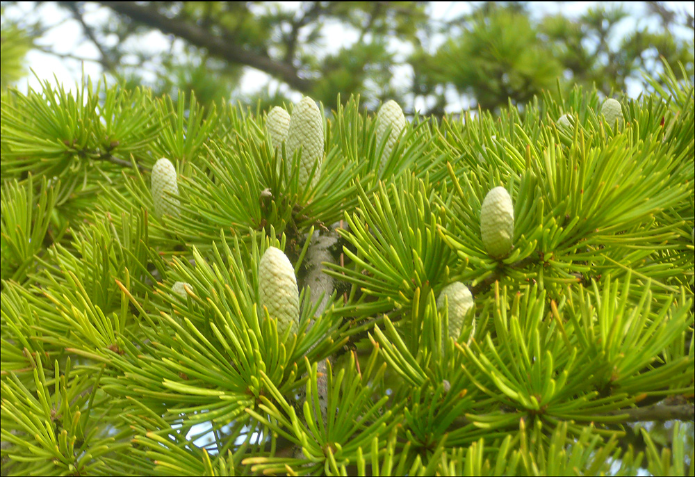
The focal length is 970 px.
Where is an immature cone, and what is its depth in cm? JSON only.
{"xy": [306, 140], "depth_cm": 41.3}
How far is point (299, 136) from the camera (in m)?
0.413
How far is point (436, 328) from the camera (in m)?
0.340
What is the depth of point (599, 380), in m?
0.329
